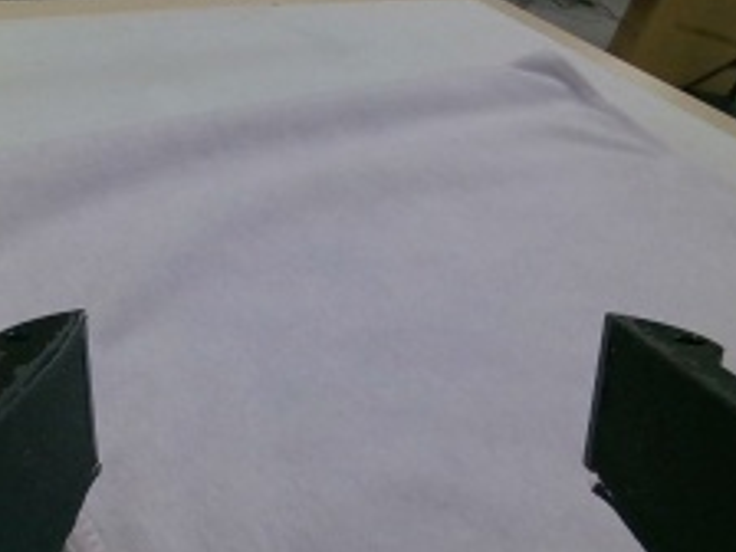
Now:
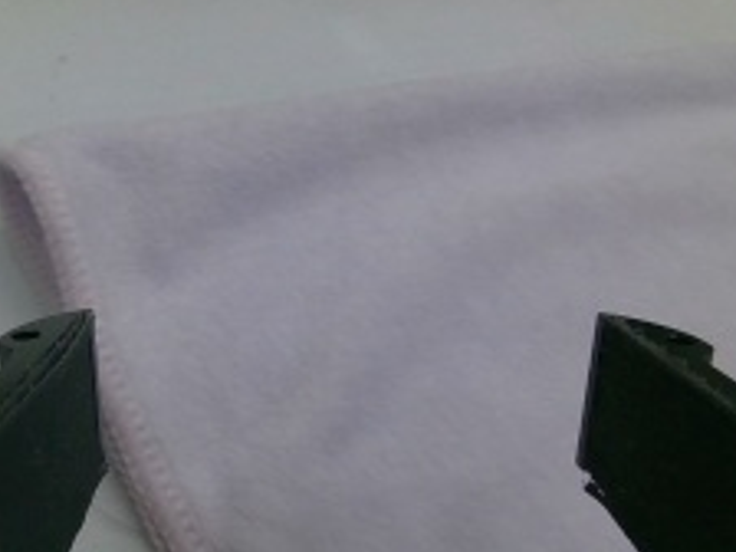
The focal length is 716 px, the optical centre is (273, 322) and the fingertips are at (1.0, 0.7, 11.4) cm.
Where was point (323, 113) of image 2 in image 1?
[115, 139]
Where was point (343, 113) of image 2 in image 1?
[132, 138]
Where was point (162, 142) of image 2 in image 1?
out of view
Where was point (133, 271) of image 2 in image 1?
out of view
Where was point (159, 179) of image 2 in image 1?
out of view
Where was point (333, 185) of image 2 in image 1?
[128, 189]
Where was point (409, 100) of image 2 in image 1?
[191, 127]
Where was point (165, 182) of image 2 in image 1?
out of view
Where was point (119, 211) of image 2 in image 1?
out of view
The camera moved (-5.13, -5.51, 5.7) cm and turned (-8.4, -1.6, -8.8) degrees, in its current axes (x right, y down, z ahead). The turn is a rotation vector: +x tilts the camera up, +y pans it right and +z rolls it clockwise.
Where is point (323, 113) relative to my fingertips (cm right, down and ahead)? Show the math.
Same point in image 1: (115, 139)
Lens distortion: small
Corrected for the turn = (115, 139) rotated by (8.4, 1.6, 8.8) degrees = (168, 2)
Parallax in x = 168 - 323 = -155 px
Pixels from centre = 168 - 273 = -105 px
Depth = (focal length * move right - pixels from centre * move ahead) / parallax = (716 * (-5.13) - (-105) * 5.7) / (-155) = (-3673.08 - (-598.5)) / (-155) = -3074.58 / (-155) = 19.8 cm
Right of the camera = (x - centre x) * depth / focal length = (323 - 273) * 19.8 / 716 = 1.4 cm
Down from the camera = (y - centre y) * depth / focal length = (113 - 322) * 19.8 / 716 = -5.8 cm
From the fingertips = (right, down, depth) - fingertips = (1.4, -5.8, 19.8) - (1.0, 0.7, 11.4) = (0.4, -6.5, 8.4) cm
Between the fingers? no
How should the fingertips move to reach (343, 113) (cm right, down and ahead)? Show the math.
Same point in image 1: (132, 138)
Lens distortion: small
Corrected for the turn = (132, 138) rotated by (8.4, 1.6, 8.8) degrees = (185, 3)
Parallax in x = 185 - 343 = -158 px
Pixels from centre = 185 - 273 = -88 px
Depth = (focal length * move right - pixels from centre * move ahead) / parallax = (716 * (-5.13) - (-88) * 5.7) / (-158) = (-3673.08 - (-501.6)) / (-158) = -3171.48 / (-158) = 20.1 cm
Right of the camera = (x - centre x) * depth / focal length = (343 - 273) * 20.1 / 716 = 2.0 cm
Down from the camera = (y - centre y) * depth / focal length = (113 - 322) * 20.1 / 716 = -5.9 cm
From the fingertips = (right, down, depth) - fingertips = (2.0, -5.9, 20.1) - (1.0, 0.7, 11.4) = (1.0, -6.6, 8.7) cm
Between the fingers? no
